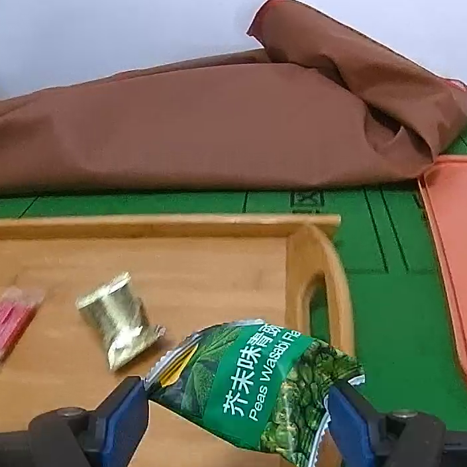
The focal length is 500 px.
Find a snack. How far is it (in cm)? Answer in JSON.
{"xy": [253, 384], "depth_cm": 13.9}
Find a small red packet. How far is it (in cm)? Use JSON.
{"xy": [3, 324], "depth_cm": 31.5}
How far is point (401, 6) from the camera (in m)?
0.834
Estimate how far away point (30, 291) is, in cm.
35.6
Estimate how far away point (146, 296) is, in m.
0.346
